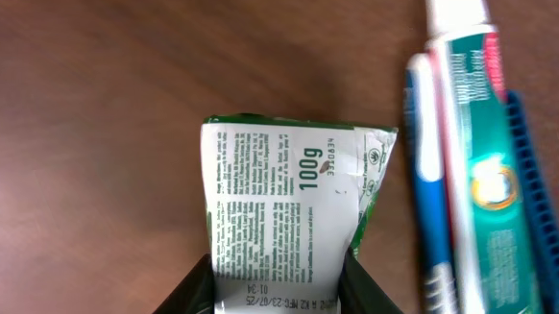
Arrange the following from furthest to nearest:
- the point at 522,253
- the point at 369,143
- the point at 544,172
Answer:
the point at 544,172, the point at 522,253, the point at 369,143

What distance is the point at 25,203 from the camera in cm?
11.3

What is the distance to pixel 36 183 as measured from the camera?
0.374 ft

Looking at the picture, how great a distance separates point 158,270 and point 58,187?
0.158 ft

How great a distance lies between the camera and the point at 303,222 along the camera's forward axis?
79mm

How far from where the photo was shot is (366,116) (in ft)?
0.421

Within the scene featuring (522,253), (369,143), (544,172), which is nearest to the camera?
(369,143)

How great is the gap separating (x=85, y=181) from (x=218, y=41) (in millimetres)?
74

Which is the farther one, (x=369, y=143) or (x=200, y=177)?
(x=200, y=177)

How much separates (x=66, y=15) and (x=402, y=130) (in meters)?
0.140

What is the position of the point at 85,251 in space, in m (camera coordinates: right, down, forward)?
(-0.072, 0.035, 0.114)

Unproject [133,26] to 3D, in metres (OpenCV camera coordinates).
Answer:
(-0.057, -0.051, 0.121)

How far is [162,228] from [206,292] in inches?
2.01

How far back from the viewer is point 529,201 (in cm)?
12.2

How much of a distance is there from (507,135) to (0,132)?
0.186 meters

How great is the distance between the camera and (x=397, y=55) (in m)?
0.131

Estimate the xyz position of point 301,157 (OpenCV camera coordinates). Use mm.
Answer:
(5, 0, 79)

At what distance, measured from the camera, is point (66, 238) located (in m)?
0.114

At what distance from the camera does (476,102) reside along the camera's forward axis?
0.110 meters

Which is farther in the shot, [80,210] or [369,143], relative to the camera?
[80,210]

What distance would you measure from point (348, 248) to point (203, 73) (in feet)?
0.279

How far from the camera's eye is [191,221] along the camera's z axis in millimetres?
119
